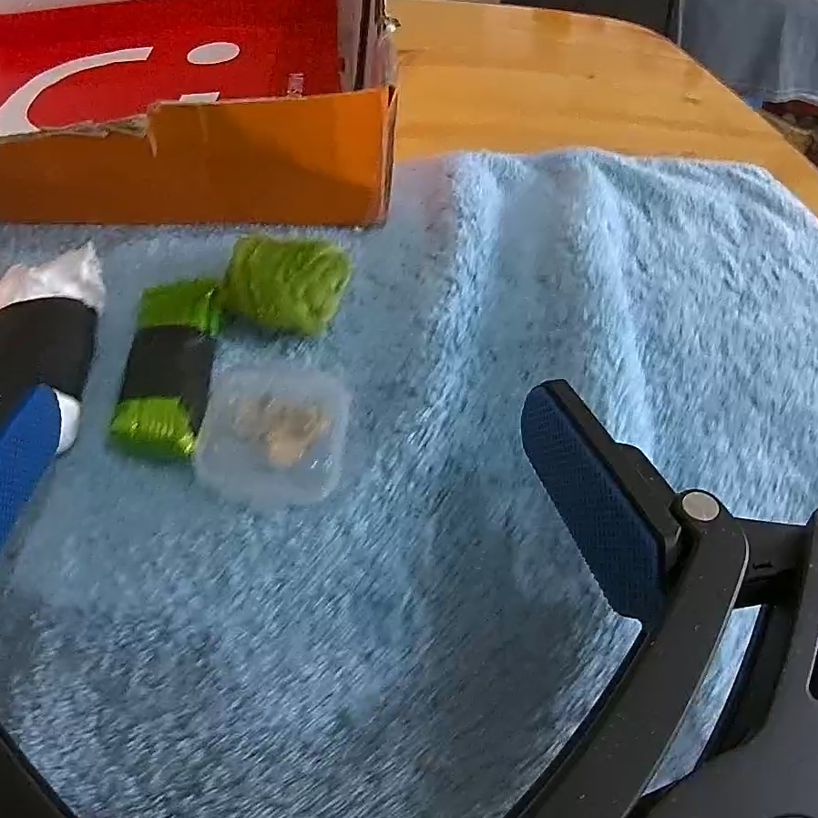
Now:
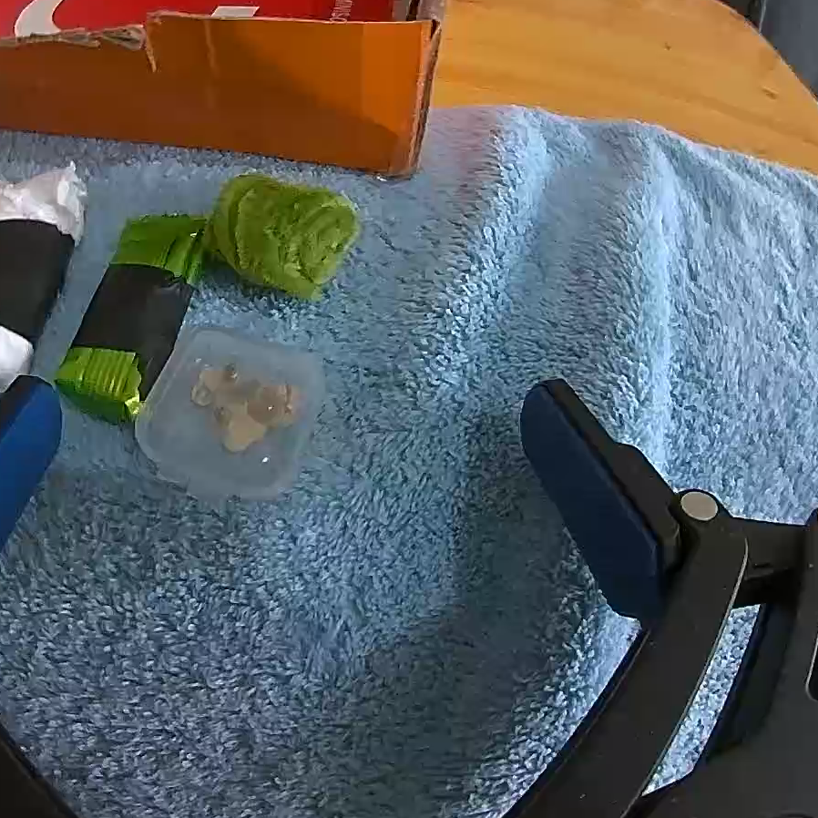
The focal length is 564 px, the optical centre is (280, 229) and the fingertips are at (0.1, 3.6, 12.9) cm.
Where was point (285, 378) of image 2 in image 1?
[313, 401]
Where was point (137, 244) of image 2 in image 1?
[158, 308]
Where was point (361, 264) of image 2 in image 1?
[355, 302]
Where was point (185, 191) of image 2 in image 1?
[188, 260]
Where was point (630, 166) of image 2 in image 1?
[573, 185]
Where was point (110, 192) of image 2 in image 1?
[119, 268]
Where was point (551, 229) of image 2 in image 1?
[513, 247]
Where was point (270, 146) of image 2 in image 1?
[258, 213]
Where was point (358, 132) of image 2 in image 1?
[335, 191]
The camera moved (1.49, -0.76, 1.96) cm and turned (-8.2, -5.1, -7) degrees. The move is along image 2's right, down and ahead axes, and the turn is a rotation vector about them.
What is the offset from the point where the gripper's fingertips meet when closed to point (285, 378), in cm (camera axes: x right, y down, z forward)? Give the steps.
Same point in image 1: (313, 401)
Lens distortion: small
With the camera's turn undone = (313, 401) rotated by (8.2, 5.1, 7) degrees = (346, 323)
Parallax in x = 346 − 285 = 61 px
Pixels from centre = 346 − 280 = 66 px
Depth = (focal length × move right − pixels from centre × move ahead) / parallax = (564 × 1.49 − 66 × 1.96) / 61 = (840.36 − 129.36) / 61 = 711 / 61 = 11.7 cm
Right of the camera = (x − centre x) × depth / focal length = (285 − 280) × 11.7 / 564 = 0.1 cm
Down from the camera = (y − centre y) × depth / focal length = (378 − 229) × 11.7 / 564 = 3.1 cm
From the fingertips = (right, down, depth) − fingertips = (0.1, 3.1, 11.7) − (0.1, 3.6, 12.9) = (0.0, -0.5, -1.2) cm
Between the fingers? yes
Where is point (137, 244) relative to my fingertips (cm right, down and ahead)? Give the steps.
Same point in image 1: (158, 308)
Lens distortion: small
With the camera's turn undone = (158, 308) rotated by (8.2, 5.1, 7) degrees = (207, 214)
Parallax in x = 207 − 137 = 70 px
Pixels from centre = 207 − 280 = -73 px
Depth = (focal length × move right − pixels from centre × move ahead) / parallax = (564 × 1.49 − (-73) × 1.96) / 70 = (840.36 − (-143.08)) / 70 = 983.44 / 70 = 14.0 cm
Right of the camera ≈ -3.7 cm
Down from the camera ≈ 0.4 cm
From the fingertips = (right, down, depth) − fingertips = (-3.7, 0.4, 14.0) − (0.1, 3.6, 12.9) = (-3.8, -3.2, 1.1) cm
Between the fingers? no
